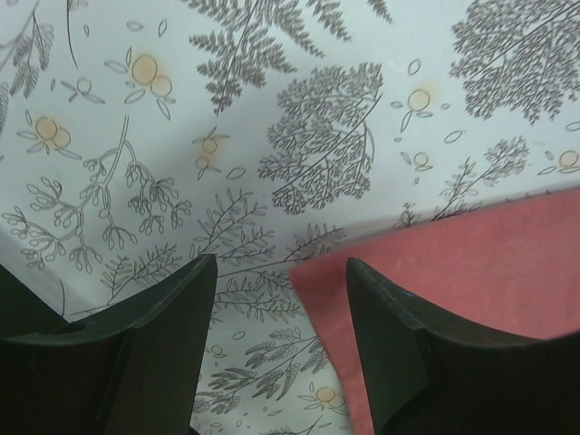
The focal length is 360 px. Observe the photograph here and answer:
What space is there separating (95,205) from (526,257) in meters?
0.211

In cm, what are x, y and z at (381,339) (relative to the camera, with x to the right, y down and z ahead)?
(2.7, 3.2, 9.6)

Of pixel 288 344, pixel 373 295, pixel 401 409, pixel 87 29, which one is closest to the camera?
pixel 401 409

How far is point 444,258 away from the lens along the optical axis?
0.557 ft

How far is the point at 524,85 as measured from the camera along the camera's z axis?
0.149 meters

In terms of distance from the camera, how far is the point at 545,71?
14.6 cm

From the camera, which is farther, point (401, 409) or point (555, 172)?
point (555, 172)

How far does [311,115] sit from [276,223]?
0.174 feet

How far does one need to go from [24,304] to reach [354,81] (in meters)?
0.208

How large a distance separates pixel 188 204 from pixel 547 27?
0.563 feet

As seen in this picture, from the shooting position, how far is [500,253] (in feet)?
0.542

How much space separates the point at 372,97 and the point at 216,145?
7.4 cm

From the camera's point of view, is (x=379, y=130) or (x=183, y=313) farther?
(x=379, y=130)

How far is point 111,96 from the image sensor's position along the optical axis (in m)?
0.162

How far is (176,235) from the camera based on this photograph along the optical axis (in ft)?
0.592

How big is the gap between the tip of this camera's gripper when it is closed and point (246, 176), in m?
0.047

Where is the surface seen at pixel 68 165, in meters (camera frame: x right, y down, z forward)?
(-0.106, -0.027, 0.173)

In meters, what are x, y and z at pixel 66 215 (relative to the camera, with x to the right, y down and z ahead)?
(-0.111, -0.003, 0.182)

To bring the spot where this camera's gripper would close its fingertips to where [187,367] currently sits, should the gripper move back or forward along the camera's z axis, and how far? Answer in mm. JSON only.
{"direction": "back", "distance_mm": 40}

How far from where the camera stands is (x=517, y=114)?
15.2 centimetres

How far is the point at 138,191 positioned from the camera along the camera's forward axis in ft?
0.574

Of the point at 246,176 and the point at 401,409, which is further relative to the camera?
the point at 246,176

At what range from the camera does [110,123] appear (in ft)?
0.545

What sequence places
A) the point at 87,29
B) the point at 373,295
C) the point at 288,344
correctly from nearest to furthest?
the point at 373,295, the point at 87,29, the point at 288,344

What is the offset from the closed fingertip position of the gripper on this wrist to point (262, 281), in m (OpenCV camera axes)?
(-0.009, 0.013, 0.035)

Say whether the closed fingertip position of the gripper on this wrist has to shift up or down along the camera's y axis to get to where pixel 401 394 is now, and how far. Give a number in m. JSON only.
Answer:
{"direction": "down", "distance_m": 0.022}

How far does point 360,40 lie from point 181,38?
7.7 cm
